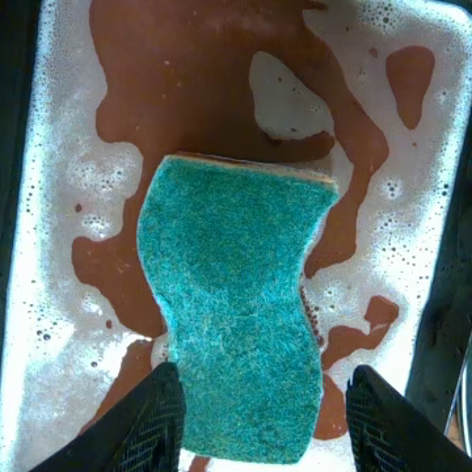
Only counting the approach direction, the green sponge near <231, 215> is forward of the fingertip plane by 7.0 centimetres.
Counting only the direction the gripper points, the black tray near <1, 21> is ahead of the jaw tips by 10.4 centimetres.
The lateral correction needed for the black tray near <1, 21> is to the left.
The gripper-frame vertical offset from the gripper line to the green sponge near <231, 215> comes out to 1.2 centimetres up.
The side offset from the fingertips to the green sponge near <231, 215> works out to 1.2 centimetres left.
